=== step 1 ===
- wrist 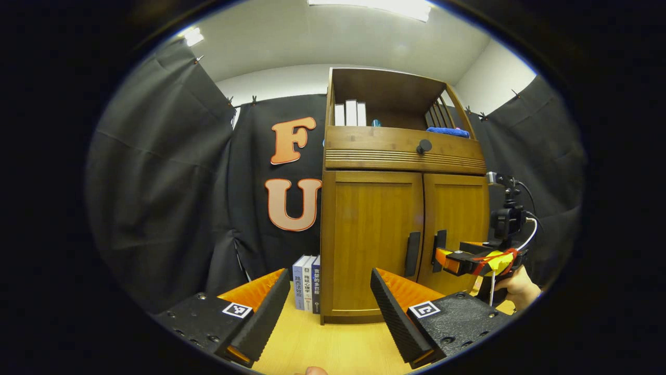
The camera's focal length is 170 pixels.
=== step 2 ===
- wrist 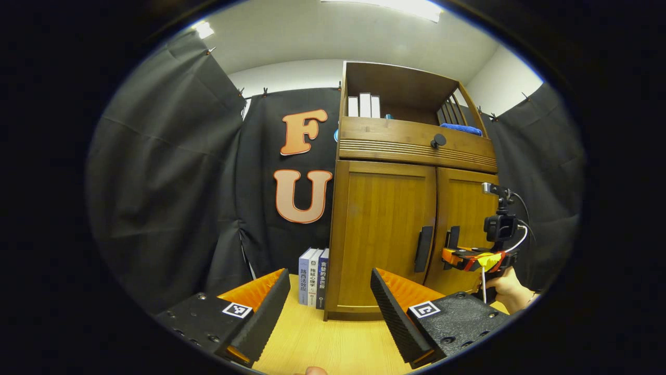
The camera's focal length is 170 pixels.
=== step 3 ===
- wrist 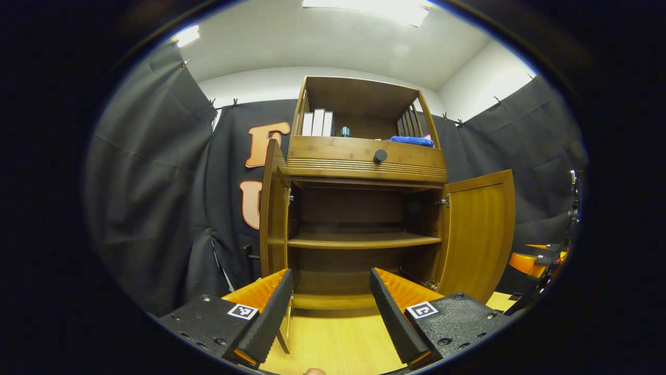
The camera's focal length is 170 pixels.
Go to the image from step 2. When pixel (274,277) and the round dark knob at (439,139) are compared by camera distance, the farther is the round dark knob at (439,139).
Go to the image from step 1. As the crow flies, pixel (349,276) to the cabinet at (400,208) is 0.255m.
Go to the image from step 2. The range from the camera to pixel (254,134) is 0.932m.
